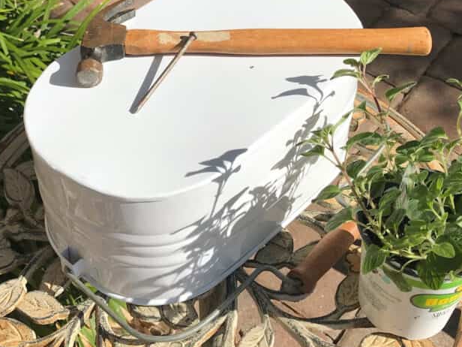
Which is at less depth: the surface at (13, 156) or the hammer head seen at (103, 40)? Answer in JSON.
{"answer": "hammer head seen at (103, 40)"}
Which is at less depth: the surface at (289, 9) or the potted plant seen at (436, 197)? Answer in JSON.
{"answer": "potted plant seen at (436, 197)"}
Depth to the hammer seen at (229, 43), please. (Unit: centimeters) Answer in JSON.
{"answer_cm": 102.8}
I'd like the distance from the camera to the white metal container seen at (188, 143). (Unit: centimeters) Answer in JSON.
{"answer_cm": 96.4}
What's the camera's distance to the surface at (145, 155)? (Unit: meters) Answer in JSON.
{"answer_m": 0.953}
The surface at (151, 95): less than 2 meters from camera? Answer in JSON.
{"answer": true}
